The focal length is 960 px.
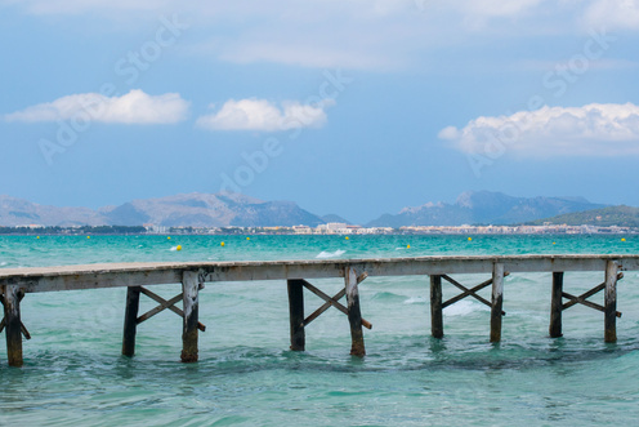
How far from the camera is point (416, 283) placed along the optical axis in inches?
1983

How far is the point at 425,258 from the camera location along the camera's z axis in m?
22.7

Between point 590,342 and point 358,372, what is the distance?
8031mm

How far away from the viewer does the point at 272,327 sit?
1228 inches

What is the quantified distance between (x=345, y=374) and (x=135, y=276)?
4.77 metres

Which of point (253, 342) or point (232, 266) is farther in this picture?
point (253, 342)

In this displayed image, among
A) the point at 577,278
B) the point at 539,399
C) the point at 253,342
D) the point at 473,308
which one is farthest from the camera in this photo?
the point at 577,278

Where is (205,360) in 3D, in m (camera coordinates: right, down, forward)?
(-2.60, 3.37, 22.82)

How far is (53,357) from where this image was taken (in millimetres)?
23317

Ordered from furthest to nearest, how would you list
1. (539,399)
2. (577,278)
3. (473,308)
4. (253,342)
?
1. (577,278)
2. (473,308)
3. (253,342)
4. (539,399)

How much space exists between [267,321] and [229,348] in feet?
25.5

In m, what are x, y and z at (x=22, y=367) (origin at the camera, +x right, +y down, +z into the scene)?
(-6.16, 3.17, 20.98)

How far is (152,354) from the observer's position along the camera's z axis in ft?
79.7

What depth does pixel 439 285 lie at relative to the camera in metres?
25.2

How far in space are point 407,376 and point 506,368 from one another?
243 centimetres

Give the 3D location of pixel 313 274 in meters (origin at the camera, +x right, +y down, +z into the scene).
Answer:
(-0.11, 1.36, 21.95)

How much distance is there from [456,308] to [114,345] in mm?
13916

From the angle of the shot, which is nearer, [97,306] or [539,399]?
[539,399]

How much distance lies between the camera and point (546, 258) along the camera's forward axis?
922 inches

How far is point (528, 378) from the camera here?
64.6 feet

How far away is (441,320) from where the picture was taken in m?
25.3

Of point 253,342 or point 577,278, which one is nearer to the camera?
point 253,342

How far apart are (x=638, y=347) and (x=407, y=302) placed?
1538cm
